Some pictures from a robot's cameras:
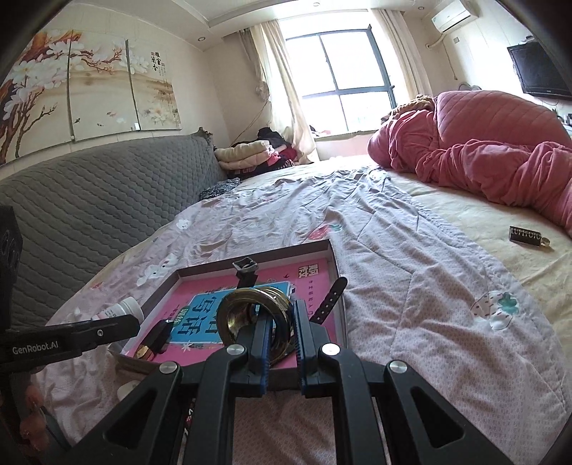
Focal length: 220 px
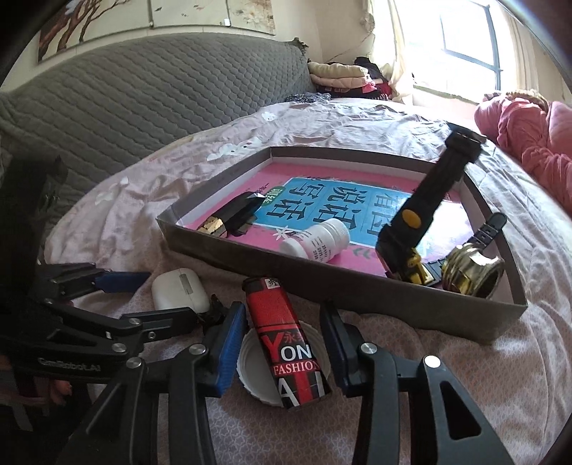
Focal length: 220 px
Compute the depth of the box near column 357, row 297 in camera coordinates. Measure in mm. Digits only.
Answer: 118
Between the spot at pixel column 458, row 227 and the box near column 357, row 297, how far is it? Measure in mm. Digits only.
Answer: 151
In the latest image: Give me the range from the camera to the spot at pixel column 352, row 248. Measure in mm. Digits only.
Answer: 166
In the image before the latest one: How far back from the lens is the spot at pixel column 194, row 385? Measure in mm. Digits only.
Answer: 62
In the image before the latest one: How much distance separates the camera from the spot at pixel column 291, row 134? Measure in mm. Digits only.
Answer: 2462
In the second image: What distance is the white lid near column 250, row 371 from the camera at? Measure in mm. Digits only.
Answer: 96
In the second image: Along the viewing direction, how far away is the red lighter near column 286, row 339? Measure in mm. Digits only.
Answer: 99
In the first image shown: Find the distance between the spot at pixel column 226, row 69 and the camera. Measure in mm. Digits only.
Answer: 2243
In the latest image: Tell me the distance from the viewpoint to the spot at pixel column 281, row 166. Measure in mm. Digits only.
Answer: 323
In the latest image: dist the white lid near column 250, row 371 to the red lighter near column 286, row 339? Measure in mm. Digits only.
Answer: 25
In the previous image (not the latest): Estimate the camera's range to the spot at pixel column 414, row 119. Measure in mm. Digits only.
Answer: 678
